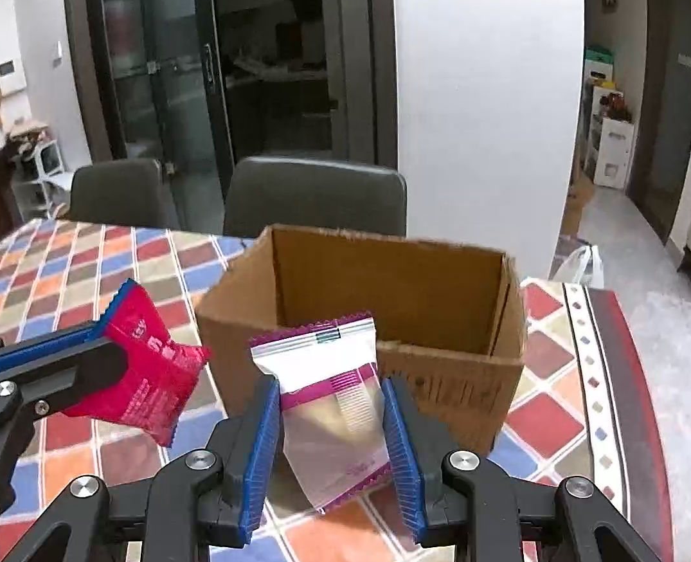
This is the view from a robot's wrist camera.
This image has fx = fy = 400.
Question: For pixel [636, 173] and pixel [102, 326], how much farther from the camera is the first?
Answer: 2.393 m

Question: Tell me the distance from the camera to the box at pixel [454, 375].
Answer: 0.231 m

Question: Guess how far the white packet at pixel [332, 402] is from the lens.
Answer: 0.120 m

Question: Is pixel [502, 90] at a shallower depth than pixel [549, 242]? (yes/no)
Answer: yes

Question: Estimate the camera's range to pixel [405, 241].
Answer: 0.355 m

